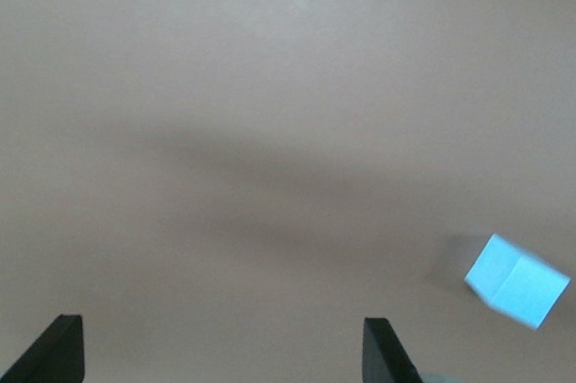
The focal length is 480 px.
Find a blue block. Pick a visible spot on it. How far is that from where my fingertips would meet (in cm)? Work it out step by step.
Where the fingertips would meet: at (225, 326), depth ≈ 16.4 cm
Blue block: at (516, 283), depth ≈ 47.6 cm
Forward = object depth - fingertip depth = 47.6 - 16.4 = 31.2 cm
Right of the fingertips ≈ 27.4 cm
Down from the fingertips ≈ 7.5 cm
Straight-line distance = √(forward² + right² + down²) = √(31.2² + 27.4² + 7.5²) = 42.2 cm
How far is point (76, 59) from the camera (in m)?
0.502
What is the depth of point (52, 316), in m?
0.560
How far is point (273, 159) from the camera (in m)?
0.517
